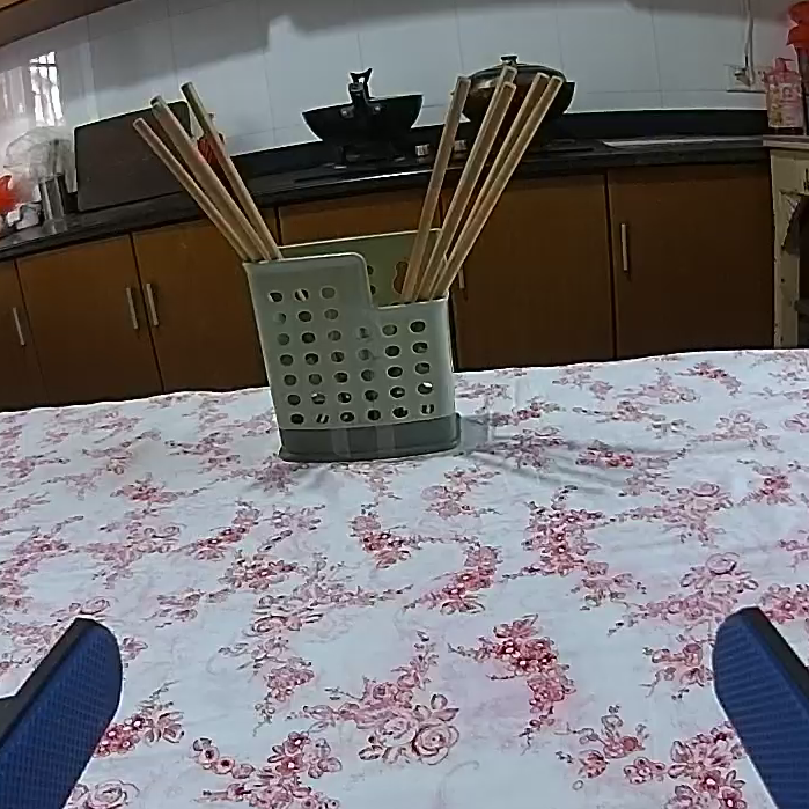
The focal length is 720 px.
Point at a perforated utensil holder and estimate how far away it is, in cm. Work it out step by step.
Location: (359, 370)
Edge pixels: (264, 359), (449, 339)
Size in the image = √((449 - 264)² + (359 - 339)²) = 186 px
True size ≈ 12.6 cm
Depth = focal length · true size / size in the image = 720 · 12.6 / 186 = 48.8 cm
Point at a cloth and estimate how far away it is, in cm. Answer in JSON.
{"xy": [423, 784], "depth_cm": 23.3}
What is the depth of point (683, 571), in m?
0.329
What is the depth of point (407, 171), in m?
1.558
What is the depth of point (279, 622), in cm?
33.1
